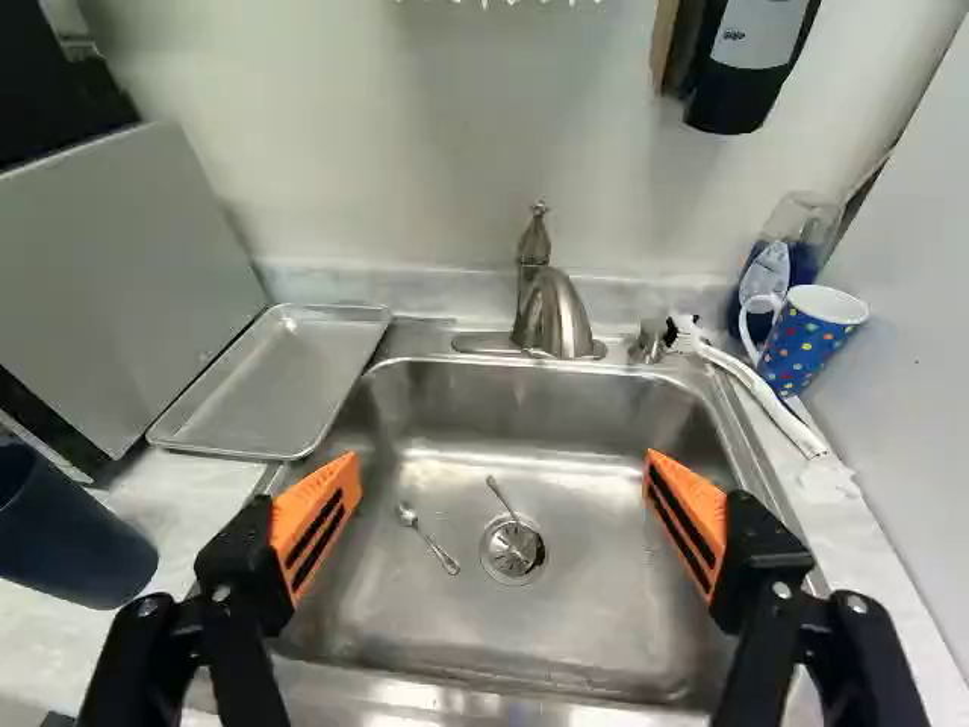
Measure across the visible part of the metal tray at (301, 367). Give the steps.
Real span ≈ 31.1 cm
Edge pixels: (215, 454), (363, 306)
Apparent span = √((363 − 215)² + (454 − 306)²) = 209 px
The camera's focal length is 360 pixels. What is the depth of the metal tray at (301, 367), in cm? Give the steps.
Distance from the camera = focal length × real span ÷ apparent span = 360 × 31.1 ÷ 209 = 53.6 cm
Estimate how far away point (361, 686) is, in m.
0.285
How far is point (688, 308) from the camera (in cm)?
57.9
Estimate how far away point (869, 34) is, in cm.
35.0
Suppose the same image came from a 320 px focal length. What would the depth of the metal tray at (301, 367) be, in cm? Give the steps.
Distance from the camera = focal length × real span ÷ apparent span = 320 × 31.1 ÷ 209 = 47.6 cm
